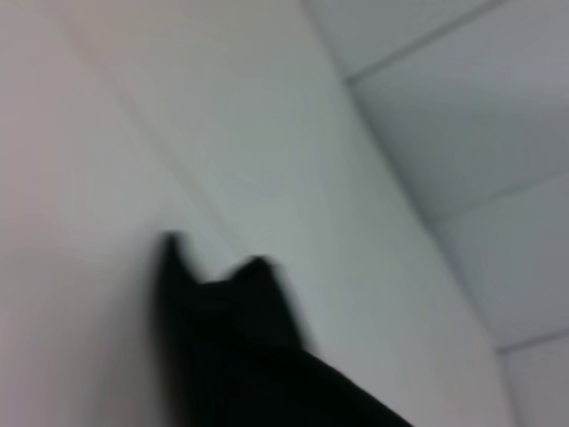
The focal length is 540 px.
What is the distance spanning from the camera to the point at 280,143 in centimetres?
56.3

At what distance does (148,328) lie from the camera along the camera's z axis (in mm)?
285

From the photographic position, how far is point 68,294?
248 millimetres

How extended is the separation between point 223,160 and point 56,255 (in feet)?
0.666

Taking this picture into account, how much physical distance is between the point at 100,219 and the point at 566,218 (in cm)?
95.5

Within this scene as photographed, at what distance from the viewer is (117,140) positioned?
1.066 ft

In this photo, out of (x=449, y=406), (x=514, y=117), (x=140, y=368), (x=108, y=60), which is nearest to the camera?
(x=140, y=368)

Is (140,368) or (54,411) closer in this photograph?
(54,411)

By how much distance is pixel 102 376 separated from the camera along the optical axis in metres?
0.247

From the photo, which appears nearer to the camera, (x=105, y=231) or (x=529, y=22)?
(x=105, y=231)

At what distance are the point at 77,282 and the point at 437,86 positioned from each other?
0.766 m

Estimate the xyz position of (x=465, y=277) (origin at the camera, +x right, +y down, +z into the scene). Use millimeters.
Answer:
(382, 126, 1115)

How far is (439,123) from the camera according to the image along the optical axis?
3.039 feet

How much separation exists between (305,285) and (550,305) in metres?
0.849

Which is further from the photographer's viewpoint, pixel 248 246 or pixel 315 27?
pixel 315 27

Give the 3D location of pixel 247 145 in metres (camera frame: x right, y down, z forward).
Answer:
(-0.028, -0.064, 0.486)

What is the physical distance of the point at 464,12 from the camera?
817 mm

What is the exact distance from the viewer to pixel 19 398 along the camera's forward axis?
208mm

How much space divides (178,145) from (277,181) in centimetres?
15.2

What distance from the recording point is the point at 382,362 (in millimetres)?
571

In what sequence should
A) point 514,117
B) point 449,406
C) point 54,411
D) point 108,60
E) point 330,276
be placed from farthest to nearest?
point 514,117 > point 449,406 > point 330,276 > point 108,60 > point 54,411

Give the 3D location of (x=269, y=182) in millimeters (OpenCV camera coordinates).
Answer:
(-8, -31, 498)

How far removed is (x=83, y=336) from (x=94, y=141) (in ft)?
0.374
